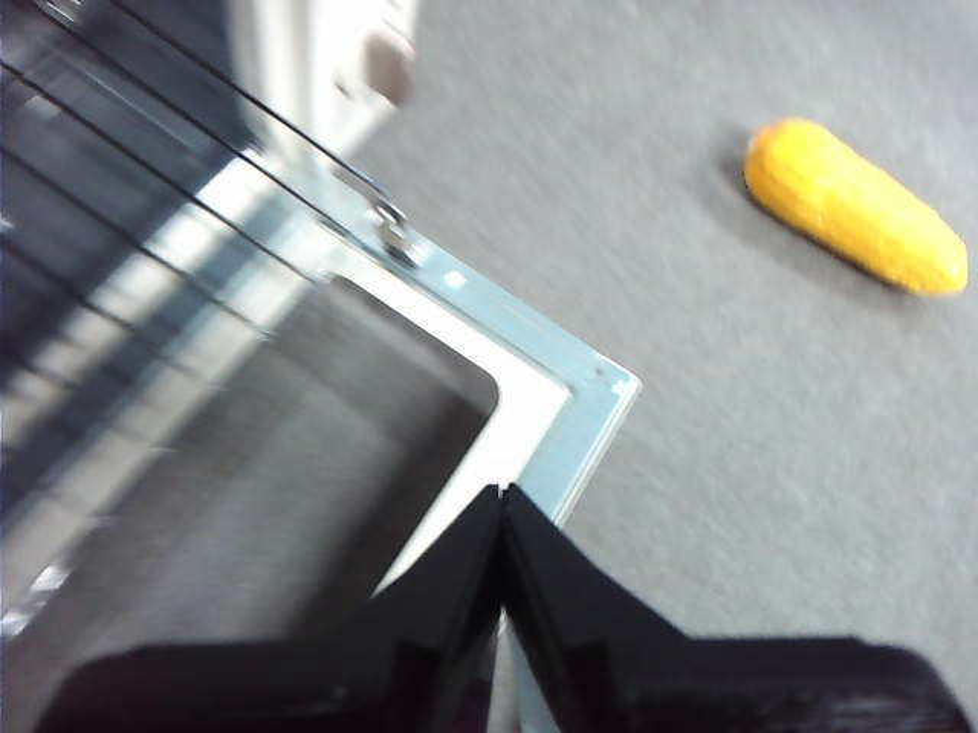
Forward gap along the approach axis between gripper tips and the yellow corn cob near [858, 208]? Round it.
Approximately 26 centimeters.
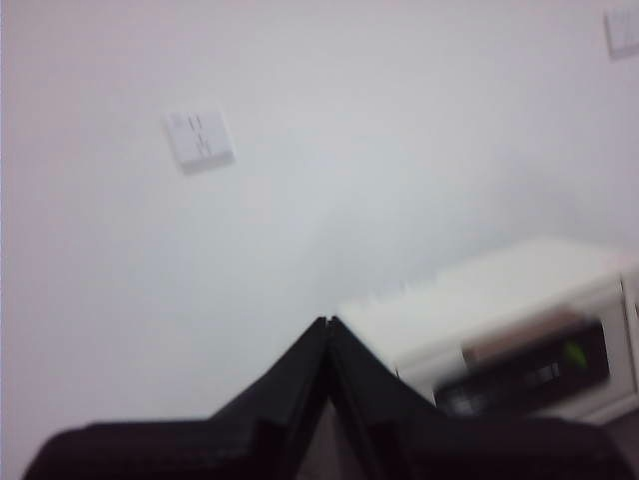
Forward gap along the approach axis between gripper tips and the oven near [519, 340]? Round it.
Approximately 32 centimeters.
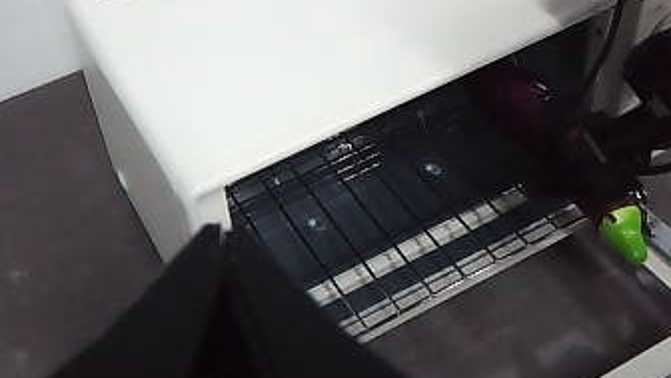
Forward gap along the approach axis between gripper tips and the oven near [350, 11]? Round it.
Approximately 42 centimeters.
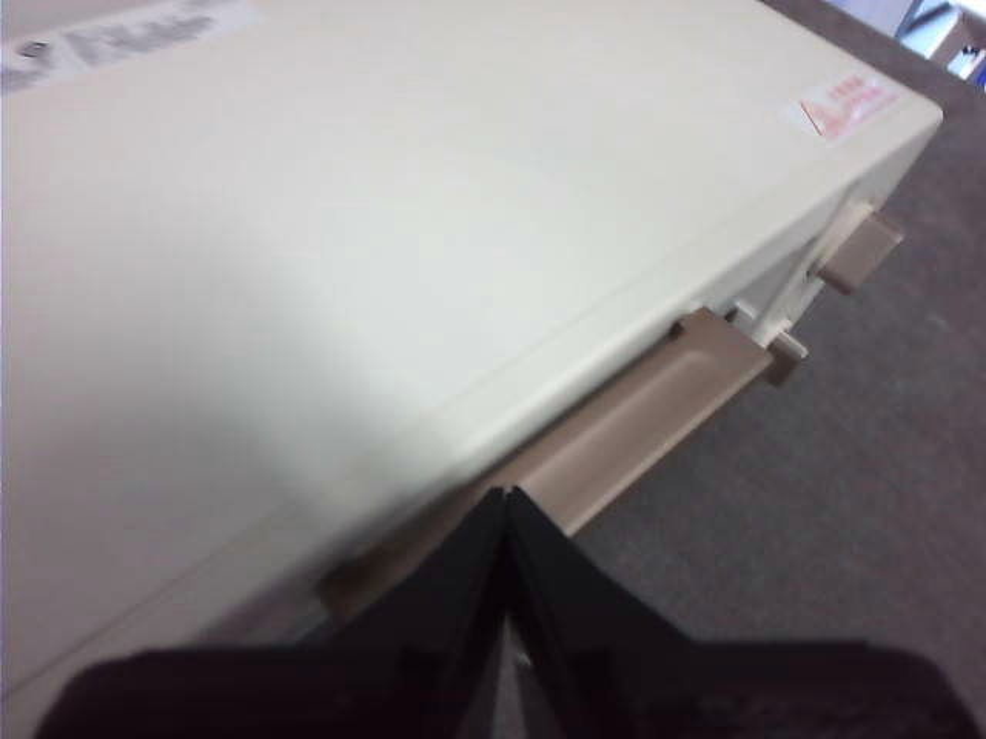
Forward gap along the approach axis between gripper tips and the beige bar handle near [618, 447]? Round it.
Approximately 5 centimeters.
